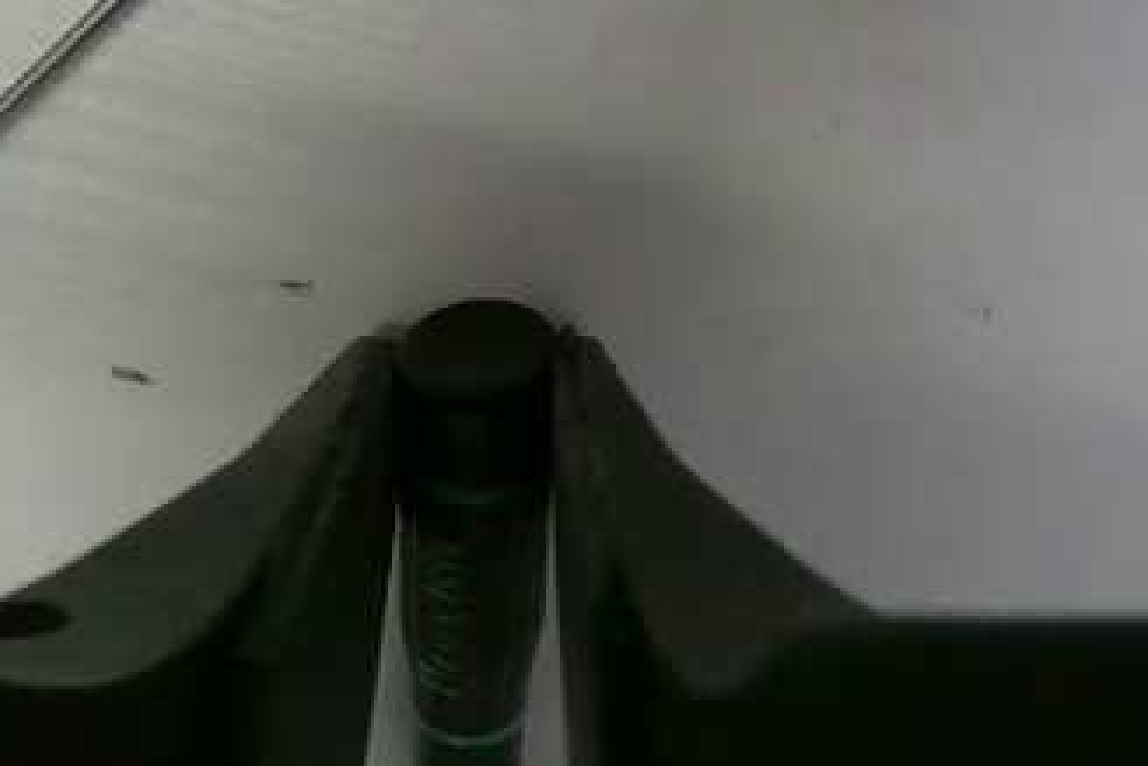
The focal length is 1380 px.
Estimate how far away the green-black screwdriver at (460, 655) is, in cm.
15.3
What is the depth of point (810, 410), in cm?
15.3
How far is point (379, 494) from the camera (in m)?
0.136
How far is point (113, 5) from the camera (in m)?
0.134
